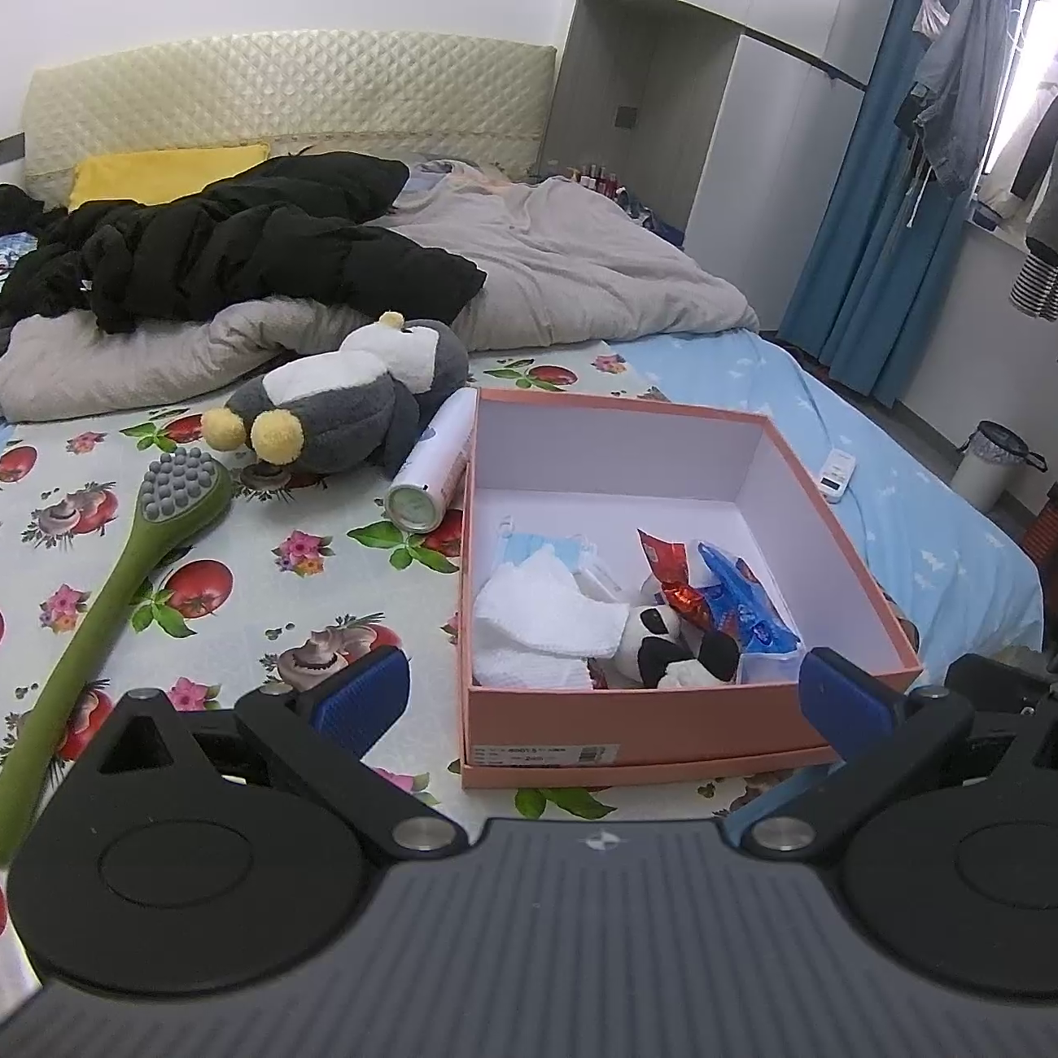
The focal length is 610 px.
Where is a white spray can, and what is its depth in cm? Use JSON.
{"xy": [436, 464], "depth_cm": 56.6}
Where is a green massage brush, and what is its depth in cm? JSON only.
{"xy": [111, 602], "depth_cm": 38.0}
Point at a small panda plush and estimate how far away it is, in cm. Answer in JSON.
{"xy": [672, 647], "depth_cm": 44.4}
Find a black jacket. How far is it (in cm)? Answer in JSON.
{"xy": [225, 244], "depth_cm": 64.7}
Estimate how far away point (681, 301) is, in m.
1.034
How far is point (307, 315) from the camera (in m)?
0.679
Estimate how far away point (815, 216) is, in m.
2.237
